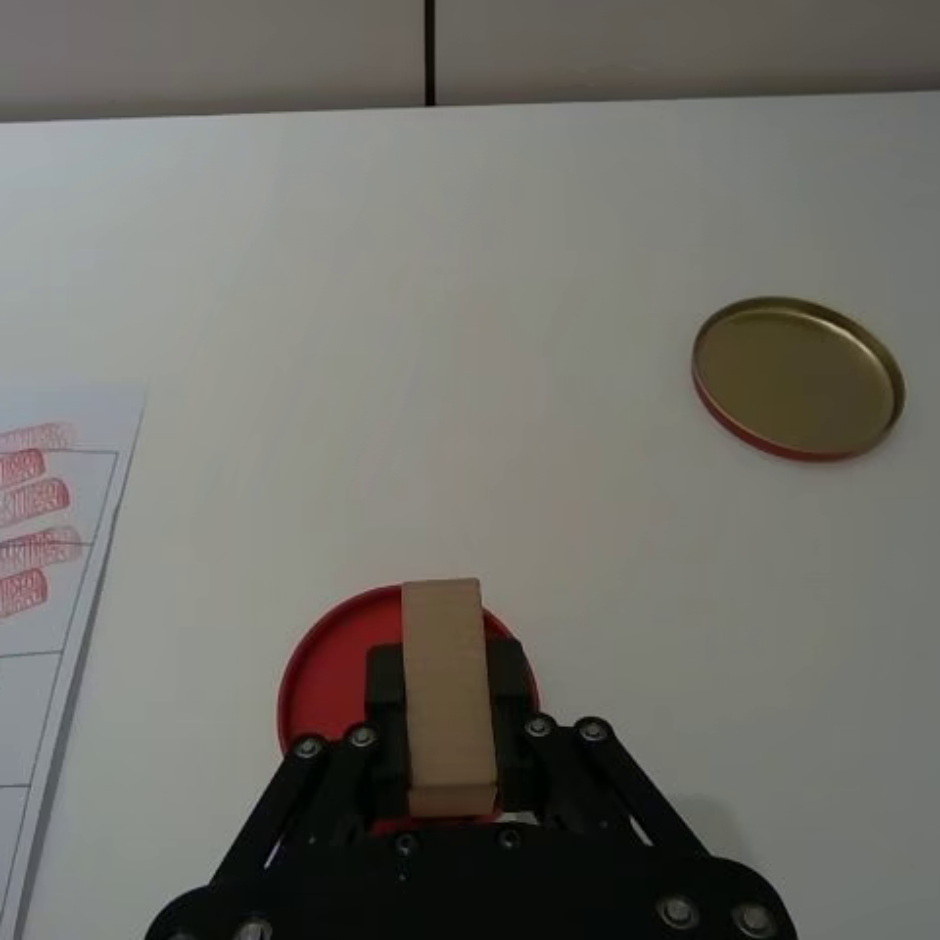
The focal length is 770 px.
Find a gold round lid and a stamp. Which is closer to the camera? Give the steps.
Gold round lid: pixel (798, 378), depth ~ 31.0 cm
Stamp: pixel (445, 690), depth ~ 17.4 cm
Compare the depths: 17.4 < 31.0
Answer: stamp
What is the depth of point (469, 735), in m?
0.168
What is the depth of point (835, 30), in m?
0.389
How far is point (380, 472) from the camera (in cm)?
28.3
